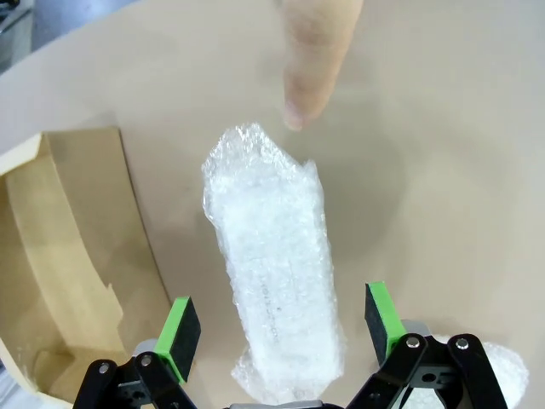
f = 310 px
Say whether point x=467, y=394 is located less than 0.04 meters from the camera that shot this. Nope.
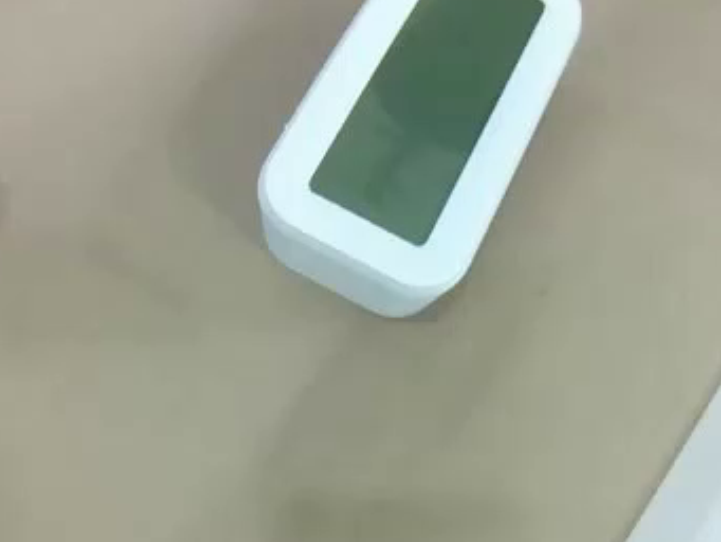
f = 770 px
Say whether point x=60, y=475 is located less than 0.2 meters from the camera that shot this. Nope.
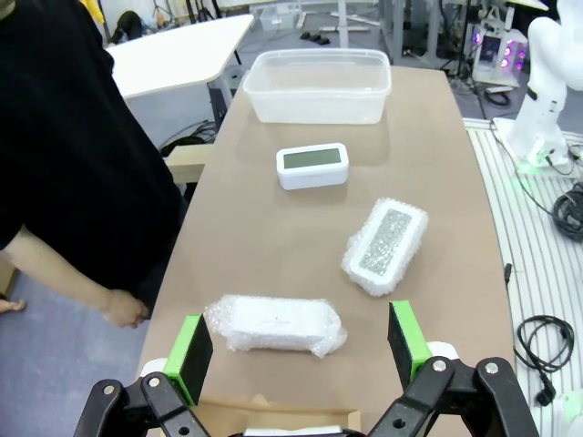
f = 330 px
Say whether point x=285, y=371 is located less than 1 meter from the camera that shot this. Yep.
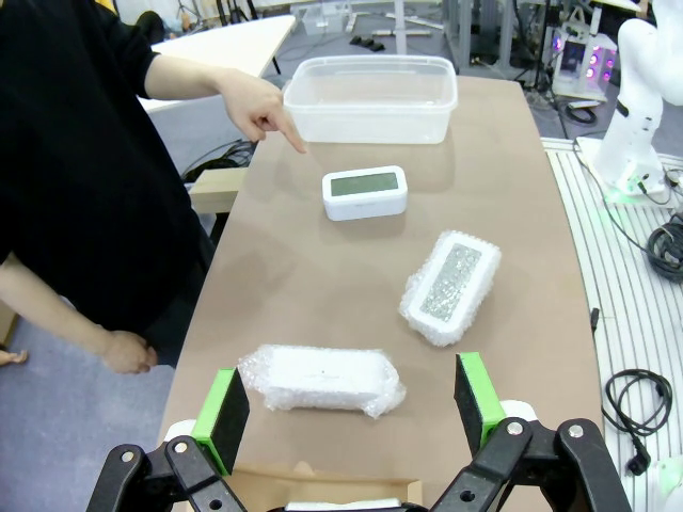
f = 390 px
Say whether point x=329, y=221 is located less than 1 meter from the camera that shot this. Yep.
